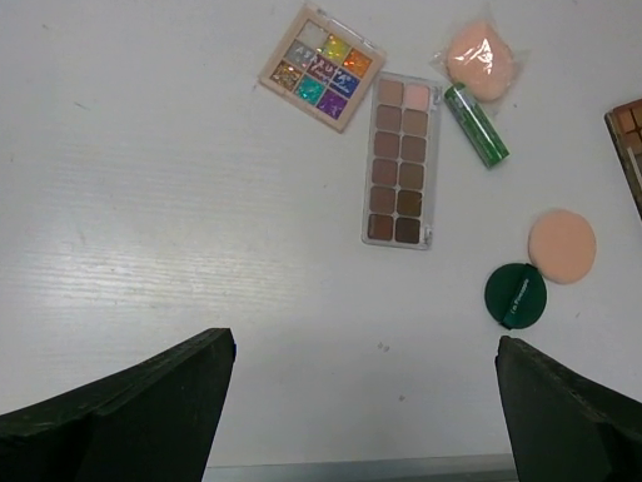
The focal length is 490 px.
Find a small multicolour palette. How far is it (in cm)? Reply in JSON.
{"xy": [324, 65], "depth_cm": 36.2}
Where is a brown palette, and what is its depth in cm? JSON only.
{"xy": [641, 133], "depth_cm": 41.7}
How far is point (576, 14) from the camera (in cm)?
41.5
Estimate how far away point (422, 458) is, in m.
0.370
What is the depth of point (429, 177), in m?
0.378
